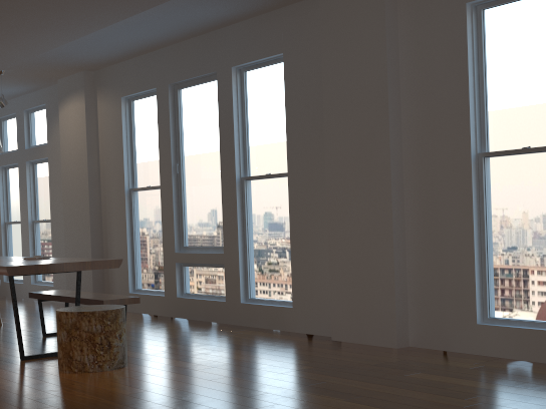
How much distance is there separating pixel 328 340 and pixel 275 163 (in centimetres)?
171

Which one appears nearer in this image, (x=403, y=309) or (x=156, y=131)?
(x=403, y=309)

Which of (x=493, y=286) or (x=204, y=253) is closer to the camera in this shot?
(x=493, y=286)

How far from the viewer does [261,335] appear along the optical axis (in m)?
7.30

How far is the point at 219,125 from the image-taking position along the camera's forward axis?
8.20 metres

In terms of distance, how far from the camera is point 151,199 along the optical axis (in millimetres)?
9357

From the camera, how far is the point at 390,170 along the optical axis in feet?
20.8

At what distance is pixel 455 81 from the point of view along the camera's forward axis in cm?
602

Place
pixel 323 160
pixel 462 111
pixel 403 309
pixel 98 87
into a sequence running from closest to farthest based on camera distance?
pixel 462 111
pixel 403 309
pixel 323 160
pixel 98 87

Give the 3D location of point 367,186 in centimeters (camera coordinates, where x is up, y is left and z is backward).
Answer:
(13, -69, -651)

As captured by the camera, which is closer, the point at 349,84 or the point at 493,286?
the point at 493,286

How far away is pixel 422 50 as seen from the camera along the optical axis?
625 centimetres

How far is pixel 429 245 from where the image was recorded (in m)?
6.22

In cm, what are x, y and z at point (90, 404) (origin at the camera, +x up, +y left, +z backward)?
(-107, 98, -472)

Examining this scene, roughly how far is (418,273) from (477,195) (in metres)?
0.73

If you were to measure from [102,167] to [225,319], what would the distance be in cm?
278

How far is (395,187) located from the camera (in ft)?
20.8

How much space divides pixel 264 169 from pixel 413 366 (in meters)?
2.84

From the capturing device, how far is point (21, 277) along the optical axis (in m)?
12.2

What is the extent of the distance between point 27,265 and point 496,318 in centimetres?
318

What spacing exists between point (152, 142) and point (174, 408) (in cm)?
519

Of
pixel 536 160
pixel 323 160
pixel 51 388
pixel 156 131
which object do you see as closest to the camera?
pixel 51 388

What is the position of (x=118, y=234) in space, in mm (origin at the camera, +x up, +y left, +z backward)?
(-327, 1697, -9770)
